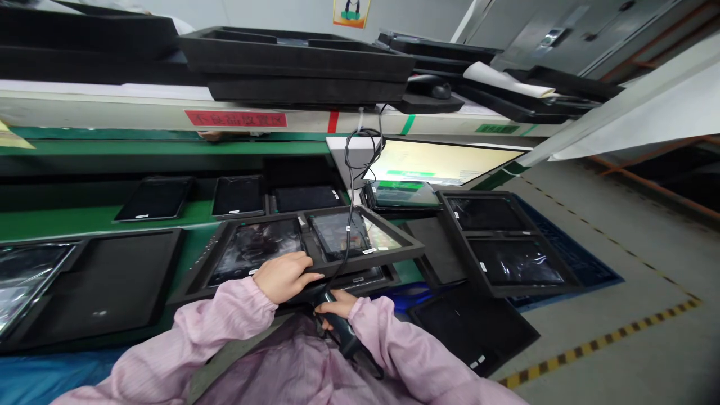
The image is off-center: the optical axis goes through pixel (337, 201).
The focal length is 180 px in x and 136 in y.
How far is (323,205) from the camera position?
0.689 meters

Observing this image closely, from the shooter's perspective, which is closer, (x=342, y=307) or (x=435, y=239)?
(x=342, y=307)

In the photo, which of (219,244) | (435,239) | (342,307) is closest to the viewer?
(342,307)

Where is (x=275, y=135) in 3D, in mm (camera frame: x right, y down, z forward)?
(-363, -507, 1038)

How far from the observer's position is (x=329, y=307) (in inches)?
12.87

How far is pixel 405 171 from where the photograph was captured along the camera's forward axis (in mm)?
651

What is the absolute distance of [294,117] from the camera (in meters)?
0.305

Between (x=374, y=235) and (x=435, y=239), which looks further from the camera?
(x=435, y=239)

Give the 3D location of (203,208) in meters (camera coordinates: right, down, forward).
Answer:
(-0.481, 0.033, 0.635)

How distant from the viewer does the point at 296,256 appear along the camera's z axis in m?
0.292

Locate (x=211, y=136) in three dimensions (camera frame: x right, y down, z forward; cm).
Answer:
(-64.5, -43.3, 91.0)

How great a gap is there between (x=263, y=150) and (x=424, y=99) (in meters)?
0.824

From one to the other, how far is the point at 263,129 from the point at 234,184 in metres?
0.512

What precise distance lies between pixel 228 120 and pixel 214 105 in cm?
2.9

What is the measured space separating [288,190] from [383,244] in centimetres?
48.3

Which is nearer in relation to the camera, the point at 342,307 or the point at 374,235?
the point at 342,307

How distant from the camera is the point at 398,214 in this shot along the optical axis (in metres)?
0.684

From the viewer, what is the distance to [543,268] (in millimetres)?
560

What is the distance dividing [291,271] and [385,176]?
0.566 metres

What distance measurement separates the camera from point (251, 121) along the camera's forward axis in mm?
298

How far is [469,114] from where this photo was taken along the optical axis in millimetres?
397

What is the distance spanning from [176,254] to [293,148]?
31.17 inches

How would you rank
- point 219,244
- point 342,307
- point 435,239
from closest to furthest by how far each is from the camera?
point 342,307 → point 219,244 → point 435,239
